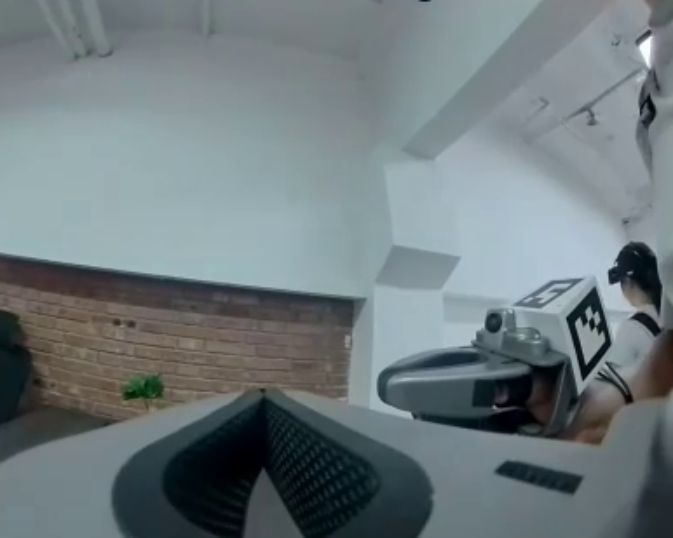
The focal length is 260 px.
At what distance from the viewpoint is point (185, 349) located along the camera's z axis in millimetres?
1019

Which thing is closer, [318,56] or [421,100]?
[421,100]

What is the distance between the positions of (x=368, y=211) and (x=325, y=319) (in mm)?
578

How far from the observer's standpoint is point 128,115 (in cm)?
94.0

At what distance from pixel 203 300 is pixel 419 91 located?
1443 mm

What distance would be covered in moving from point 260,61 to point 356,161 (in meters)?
0.896

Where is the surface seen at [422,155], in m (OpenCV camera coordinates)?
(0.467, -0.574, 1.333)

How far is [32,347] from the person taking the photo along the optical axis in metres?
0.677

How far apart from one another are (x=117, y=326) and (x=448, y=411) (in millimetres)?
1282

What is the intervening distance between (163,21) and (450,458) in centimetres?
227.0

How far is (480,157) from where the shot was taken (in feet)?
6.264

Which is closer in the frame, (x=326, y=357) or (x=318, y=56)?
(x=326, y=357)

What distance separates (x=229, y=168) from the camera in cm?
111.6

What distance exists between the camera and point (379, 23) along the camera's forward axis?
140.1 cm

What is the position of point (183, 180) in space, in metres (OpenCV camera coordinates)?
(-0.679, -0.415, 1.016)

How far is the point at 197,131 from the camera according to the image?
42.69 inches

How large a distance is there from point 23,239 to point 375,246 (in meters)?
1.675

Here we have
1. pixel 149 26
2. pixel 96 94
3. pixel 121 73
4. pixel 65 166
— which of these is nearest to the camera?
pixel 65 166

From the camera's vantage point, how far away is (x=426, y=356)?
238 millimetres

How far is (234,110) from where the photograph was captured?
3.899 ft

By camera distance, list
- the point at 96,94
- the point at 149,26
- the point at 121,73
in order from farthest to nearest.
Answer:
the point at 149,26, the point at 121,73, the point at 96,94

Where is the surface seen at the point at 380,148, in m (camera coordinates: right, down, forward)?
(0.235, -0.577, 1.242)
